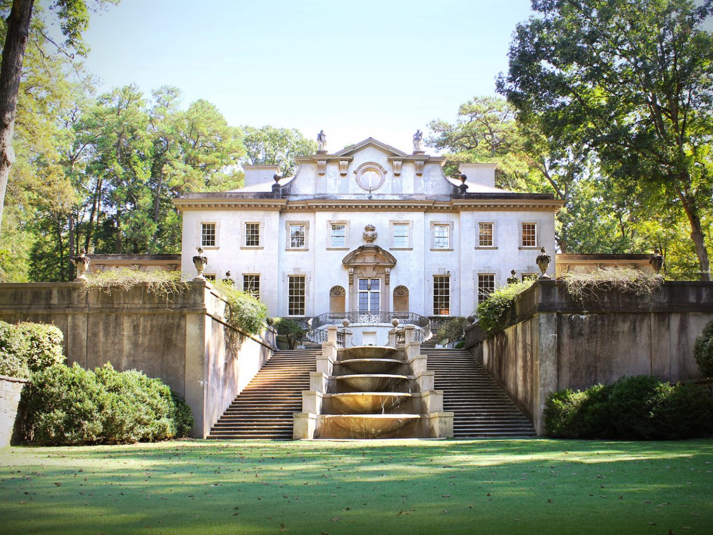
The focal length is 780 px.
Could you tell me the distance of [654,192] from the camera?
106 ft

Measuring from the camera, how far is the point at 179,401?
19381mm

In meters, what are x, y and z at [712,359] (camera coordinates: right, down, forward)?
(8.04, 2.08, 17.47)

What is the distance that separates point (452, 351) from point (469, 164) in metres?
18.2

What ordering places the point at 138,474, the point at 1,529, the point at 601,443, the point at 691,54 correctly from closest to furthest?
the point at 1,529
the point at 138,474
the point at 601,443
the point at 691,54

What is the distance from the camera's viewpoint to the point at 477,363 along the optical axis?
26909 millimetres

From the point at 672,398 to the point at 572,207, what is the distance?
32763 millimetres

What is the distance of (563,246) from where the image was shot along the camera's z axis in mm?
47813

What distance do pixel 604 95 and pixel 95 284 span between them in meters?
22.8

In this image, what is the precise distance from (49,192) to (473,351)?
19865mm

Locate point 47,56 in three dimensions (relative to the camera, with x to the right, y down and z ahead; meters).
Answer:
(-8.89, -6.09, 22.56)

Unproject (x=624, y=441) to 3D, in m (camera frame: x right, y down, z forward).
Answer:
(5.65, 3.67, 16.32)

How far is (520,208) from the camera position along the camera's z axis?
39846 millimetres

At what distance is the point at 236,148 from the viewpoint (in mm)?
51751

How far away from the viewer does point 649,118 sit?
3216 centimetres

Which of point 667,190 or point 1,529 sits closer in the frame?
point 1,529

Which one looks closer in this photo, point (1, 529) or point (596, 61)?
point (1, 529)

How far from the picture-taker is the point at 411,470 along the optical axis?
11.2m

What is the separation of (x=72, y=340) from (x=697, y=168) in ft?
80.5

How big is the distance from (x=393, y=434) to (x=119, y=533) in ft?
45.7

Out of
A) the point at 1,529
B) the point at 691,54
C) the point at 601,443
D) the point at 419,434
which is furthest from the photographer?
the point at 691,54

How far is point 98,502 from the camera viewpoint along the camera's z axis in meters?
7.94

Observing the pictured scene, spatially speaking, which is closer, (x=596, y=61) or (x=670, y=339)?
(x=670, y=339)
